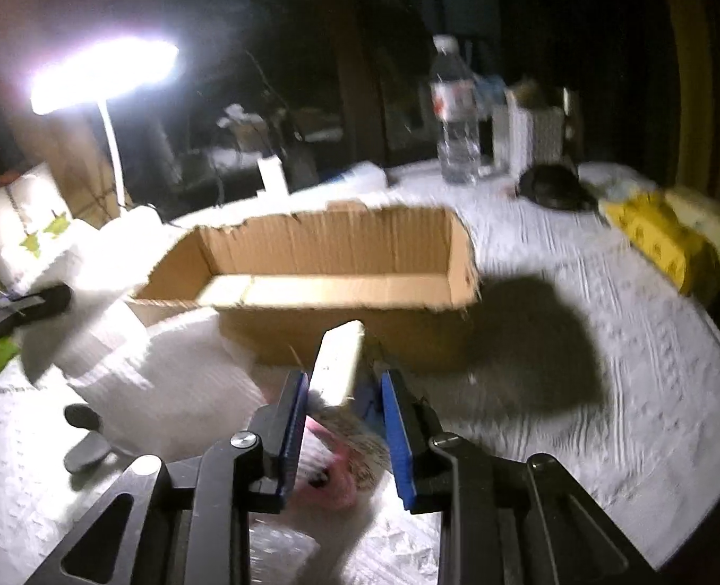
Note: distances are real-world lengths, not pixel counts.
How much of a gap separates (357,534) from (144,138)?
544 millimetres

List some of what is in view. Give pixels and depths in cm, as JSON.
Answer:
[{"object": "tissue pack", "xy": [337, 362], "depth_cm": 12.7}, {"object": "box", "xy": [326, 263], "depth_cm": 30.8}]

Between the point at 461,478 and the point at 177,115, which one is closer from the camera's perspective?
the point at 461,478

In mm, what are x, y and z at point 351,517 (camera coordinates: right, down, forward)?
(-3, 122, 148)

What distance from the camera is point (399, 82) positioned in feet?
1.597

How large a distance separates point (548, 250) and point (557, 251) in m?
0.011

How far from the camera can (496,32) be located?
43.7 centimetres

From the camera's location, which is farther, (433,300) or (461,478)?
(433,300)

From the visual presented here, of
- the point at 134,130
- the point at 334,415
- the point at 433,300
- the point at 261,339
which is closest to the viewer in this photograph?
the point at 334,415

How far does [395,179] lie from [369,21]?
291 millimetres

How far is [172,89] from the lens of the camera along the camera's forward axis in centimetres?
35.2

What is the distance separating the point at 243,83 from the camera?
15.11 inches

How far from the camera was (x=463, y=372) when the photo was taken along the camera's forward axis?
8.42 inches

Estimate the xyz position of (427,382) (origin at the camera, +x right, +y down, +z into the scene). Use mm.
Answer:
(46, 60, 212)

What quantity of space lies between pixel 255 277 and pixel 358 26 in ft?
1.482

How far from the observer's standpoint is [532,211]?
37.5 cm

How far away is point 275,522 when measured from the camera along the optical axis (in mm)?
147

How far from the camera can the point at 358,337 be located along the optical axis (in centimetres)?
13.5
